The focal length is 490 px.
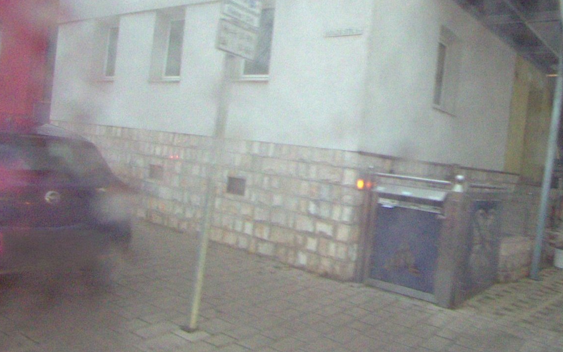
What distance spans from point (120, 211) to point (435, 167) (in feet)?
14.3

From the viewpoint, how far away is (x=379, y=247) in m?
5.57

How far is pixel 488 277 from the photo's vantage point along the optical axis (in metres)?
6.44

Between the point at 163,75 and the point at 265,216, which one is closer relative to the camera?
the point at 265,216

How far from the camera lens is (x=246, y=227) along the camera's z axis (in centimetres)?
673

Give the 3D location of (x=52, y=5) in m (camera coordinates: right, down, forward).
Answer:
(-4.99, -3.64, 11.61)

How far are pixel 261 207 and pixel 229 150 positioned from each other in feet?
3.32

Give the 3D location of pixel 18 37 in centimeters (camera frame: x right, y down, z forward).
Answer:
(-580, -300, 1186)

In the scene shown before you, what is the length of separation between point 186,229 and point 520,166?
7.10 m

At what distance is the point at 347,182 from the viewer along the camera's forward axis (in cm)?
566

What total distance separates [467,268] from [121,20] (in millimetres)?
7303

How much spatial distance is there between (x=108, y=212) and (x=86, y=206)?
0.83ft

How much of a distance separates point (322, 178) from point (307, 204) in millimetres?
403

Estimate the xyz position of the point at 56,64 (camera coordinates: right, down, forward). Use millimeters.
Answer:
(-4566, -2222, 10806)

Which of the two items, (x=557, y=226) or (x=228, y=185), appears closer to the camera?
(x=228, y=185)

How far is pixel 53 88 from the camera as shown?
10819mm

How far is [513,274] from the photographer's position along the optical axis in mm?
6496

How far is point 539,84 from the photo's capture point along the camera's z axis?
10356mm

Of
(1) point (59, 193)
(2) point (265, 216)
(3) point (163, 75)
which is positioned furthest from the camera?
(3) point (163, 75)

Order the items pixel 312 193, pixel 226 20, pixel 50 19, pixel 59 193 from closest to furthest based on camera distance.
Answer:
pixel 226 20, pixel 59 193, pixel 312 193, pixel 50 19

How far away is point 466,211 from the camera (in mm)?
4994

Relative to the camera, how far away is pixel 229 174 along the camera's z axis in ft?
23.4

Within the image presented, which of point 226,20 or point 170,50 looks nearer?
point 226,20
